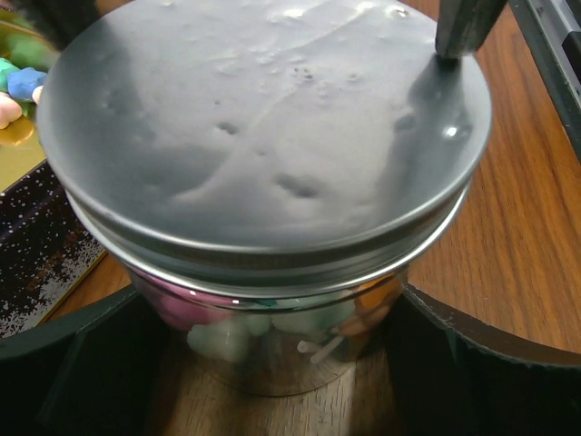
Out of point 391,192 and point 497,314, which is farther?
point 497,314

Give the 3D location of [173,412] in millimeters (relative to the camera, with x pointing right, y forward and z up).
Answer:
(-43, 124, -68)

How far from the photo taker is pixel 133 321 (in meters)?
0.107

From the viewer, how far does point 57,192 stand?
124 millimetres

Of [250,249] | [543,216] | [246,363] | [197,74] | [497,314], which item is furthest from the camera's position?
[543,216]

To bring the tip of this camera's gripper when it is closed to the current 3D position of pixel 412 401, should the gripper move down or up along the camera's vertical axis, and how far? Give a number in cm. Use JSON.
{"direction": "down", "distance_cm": 3.0}

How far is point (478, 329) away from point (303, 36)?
0.261 feet

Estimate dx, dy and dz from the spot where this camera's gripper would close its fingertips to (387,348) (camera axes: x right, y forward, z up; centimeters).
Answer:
(4.2, -1.7, -2.3)

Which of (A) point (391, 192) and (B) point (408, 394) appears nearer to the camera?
(A) point (391, 192)

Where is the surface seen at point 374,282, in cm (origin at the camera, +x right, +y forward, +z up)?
(1.3, 6.0, -1.0)

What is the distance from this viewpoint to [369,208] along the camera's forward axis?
2.03 inches

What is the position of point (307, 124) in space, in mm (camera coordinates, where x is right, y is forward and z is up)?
(2, 61, 17)

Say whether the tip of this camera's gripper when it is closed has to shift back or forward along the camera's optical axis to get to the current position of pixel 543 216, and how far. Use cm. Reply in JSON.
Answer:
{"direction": "forward", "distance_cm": 3.2}

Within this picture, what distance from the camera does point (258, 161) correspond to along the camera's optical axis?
0.185ft

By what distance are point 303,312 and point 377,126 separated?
3.5 cm

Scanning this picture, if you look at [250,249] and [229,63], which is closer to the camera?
[250,249]

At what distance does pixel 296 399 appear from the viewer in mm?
127

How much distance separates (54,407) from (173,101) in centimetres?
6.6

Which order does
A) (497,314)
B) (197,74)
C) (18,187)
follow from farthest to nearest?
(497,314)
(18,187)
(197,74)

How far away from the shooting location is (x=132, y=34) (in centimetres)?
7.4

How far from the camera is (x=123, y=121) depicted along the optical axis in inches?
2.36

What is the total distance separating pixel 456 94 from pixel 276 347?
0.207ft

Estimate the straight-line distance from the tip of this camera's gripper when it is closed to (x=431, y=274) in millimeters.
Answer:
70

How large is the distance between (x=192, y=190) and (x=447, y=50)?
0.055 m

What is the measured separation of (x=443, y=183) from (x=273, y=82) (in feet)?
0.119

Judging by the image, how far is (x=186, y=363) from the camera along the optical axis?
13.4 centimetres

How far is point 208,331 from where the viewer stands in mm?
77
